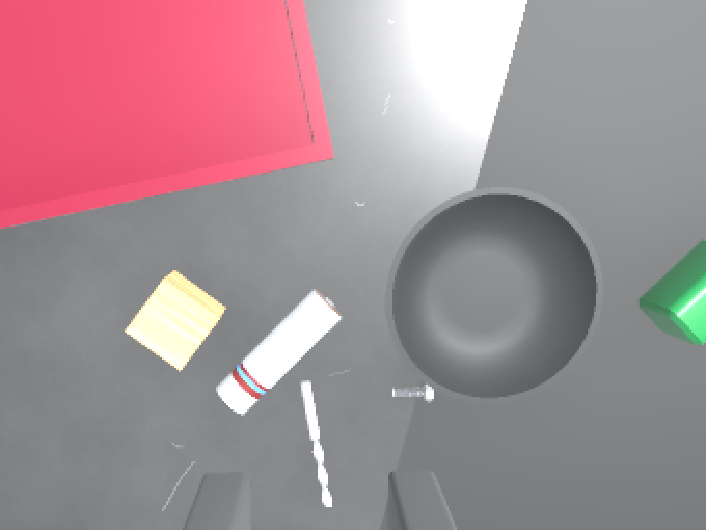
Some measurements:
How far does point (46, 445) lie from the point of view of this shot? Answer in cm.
33.7 centimetres
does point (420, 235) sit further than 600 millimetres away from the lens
no
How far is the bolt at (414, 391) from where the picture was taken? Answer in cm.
34.2 centimetres
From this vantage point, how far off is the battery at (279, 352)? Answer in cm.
32.2 centimetres
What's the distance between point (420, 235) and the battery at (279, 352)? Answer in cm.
8.1 centimetres
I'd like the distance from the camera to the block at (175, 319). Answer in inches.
12.1 inches
